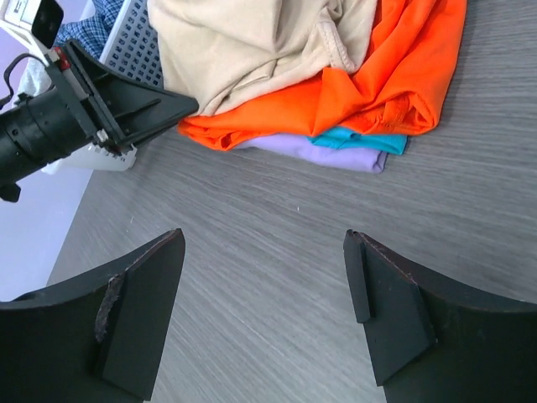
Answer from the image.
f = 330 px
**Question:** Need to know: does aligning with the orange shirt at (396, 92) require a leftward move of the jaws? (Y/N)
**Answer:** N

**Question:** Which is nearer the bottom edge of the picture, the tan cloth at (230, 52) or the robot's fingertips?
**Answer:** The robot's fingertips are nearer the bottom of the picture than the tan cloth at (230, 52).

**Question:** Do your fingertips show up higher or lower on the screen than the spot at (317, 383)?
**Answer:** In the photo, the fingertips appear higher than the spot at (317, 383).

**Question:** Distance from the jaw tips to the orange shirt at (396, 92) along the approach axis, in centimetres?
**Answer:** 8.9 centimetres from the fingertips.

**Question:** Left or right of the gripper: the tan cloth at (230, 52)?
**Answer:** Left, I think.

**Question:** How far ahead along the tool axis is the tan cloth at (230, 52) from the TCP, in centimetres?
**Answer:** About 17.9 centimetres.

